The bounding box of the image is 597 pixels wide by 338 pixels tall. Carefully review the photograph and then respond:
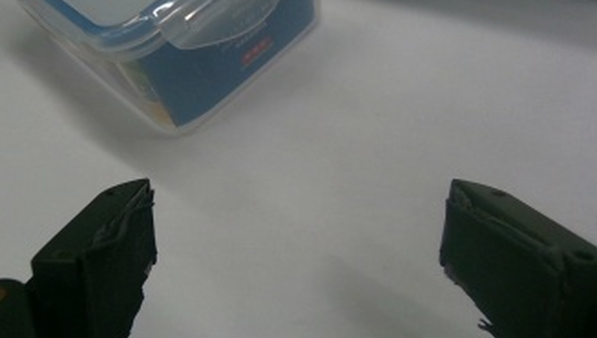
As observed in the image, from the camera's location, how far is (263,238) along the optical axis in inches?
6.32

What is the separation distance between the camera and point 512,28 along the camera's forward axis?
0.204m

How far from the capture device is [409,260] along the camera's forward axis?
0.150m

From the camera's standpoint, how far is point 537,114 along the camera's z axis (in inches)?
6.98

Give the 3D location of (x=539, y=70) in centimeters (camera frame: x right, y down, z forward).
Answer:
(10.7, -4.4, 18.9)

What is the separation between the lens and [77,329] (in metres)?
0.063

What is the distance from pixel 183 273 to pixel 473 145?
0.132 meters

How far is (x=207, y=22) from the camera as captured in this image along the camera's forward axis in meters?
0.155

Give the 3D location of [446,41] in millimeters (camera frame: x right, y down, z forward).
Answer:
(72, -63, 205)

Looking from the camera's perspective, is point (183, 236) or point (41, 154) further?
point (41, 154)

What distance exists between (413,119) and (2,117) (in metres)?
0.230

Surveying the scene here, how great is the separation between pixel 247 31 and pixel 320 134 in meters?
0.057

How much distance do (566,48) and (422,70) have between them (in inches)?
2.49

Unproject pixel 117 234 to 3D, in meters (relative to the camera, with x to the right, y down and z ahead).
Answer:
(-0.035, 0.013, 0.073)

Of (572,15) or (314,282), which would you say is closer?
(314,282)

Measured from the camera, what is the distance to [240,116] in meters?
0.196

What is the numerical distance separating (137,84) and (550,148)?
0.566 feet

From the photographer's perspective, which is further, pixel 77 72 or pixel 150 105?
pixel 77 72

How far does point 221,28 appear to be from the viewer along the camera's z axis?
6.38 inches

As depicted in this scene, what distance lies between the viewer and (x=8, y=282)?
0.062 metres

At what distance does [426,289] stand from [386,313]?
0.017 m
